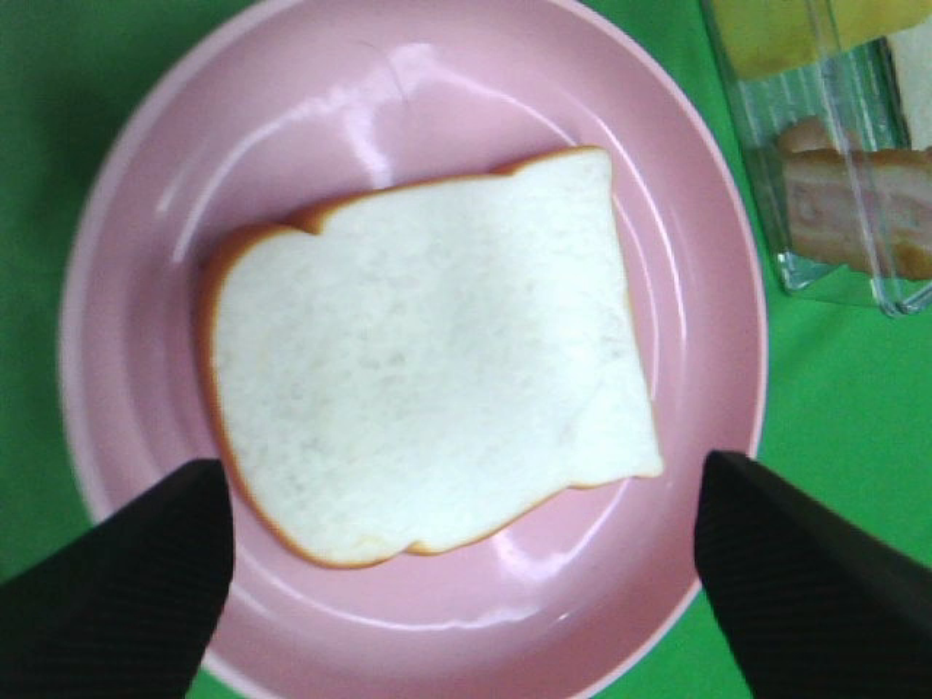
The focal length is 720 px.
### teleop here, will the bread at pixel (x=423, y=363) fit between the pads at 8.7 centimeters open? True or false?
false

